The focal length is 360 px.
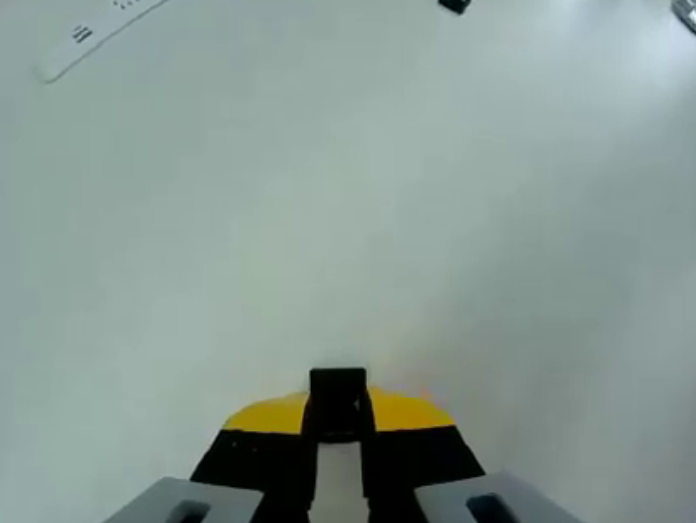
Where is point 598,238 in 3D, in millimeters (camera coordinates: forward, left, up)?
(158, -134, 8)

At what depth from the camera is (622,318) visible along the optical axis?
0.148 meters

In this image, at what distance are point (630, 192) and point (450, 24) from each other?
16.0 centimetres

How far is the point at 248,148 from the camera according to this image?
0.149m

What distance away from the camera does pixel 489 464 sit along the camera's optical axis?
0.403 ft

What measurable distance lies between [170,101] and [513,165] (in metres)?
0.177

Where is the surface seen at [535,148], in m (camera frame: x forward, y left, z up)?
(0.169, -0.103, 0.058)

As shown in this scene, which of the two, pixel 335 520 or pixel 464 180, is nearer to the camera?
pixel 335 520

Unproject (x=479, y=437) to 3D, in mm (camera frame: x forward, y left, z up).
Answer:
(126, -53, -72)

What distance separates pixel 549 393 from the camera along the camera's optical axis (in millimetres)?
134

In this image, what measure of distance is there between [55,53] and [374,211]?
9.70 inches

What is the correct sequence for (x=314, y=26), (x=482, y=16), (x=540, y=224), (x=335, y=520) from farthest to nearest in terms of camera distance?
1. (x=482, y=16)
2. (x=314, y=26)
3. (x=540, y=224)
4. (x=335, y=520)

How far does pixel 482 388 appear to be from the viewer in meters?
0.132

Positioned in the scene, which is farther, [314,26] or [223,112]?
[314,26]

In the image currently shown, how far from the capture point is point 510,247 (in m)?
0.151

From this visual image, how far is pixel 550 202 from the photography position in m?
0.160

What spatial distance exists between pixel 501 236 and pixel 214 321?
125 millimetres

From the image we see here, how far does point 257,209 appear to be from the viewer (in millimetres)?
142

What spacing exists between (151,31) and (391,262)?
200mm

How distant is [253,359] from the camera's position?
126 mm

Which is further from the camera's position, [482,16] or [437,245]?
[482,16]

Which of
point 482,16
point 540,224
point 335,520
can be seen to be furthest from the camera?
point 482,16

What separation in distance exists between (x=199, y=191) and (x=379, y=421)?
0.376 ft
